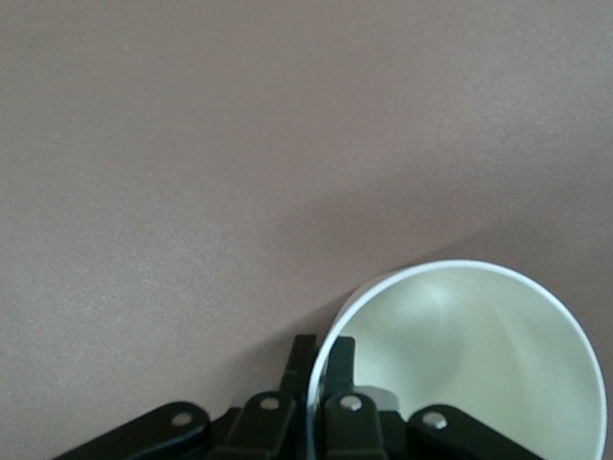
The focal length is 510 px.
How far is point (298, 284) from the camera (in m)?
0.21
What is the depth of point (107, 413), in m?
0.20
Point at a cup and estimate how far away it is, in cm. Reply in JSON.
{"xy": [463, 334], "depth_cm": 20.3}
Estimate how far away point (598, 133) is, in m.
0.23
